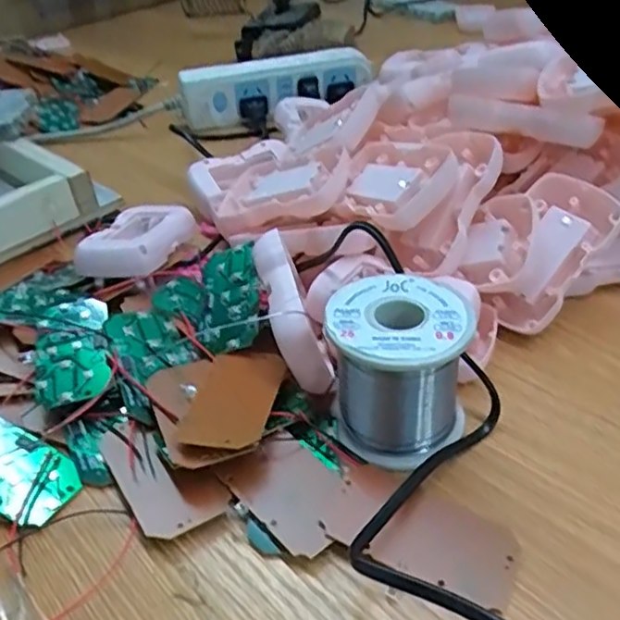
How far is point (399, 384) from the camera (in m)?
0.260
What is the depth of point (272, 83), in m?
0.625
